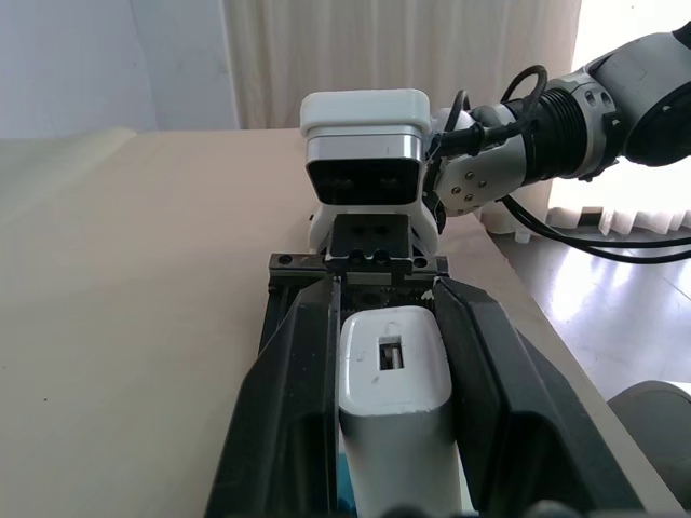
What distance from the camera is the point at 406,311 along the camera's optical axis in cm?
9.5

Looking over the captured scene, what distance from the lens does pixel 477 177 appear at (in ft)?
0.85

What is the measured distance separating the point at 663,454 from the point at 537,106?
9.58 inches

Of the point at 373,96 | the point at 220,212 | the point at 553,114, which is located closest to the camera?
the point at 373,96

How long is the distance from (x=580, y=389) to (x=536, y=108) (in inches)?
6.38

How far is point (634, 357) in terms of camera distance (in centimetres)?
114.3

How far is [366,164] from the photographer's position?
15.0 cm

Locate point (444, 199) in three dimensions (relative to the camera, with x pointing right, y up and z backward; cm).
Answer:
(6.1, 3.8, -26.3)

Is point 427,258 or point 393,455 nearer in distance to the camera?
point 393,455

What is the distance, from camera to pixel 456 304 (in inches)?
3.27

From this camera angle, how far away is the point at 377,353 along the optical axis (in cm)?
8.4

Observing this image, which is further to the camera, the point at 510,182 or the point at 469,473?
the point at 510,182

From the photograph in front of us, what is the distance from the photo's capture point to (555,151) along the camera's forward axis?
261mm

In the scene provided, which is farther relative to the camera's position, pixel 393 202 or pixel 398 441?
pixel 393 202

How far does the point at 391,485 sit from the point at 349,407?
0.02 m

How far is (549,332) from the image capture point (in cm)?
23.3

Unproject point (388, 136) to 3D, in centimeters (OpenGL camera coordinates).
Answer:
(1.5, 4.3, -14.6)

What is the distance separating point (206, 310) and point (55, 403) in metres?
0.09

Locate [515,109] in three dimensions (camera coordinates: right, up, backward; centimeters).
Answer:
(10.4, 9.2, -25.7)

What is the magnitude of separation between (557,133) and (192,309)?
0.25 m

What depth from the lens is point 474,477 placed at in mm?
68

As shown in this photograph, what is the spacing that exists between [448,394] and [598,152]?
0.25m

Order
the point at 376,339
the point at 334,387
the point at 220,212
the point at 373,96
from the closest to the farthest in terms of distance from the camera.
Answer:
1. the point at 334,387
2. the point at 376,339
3. the point at 373,96
4. the point at 220,212
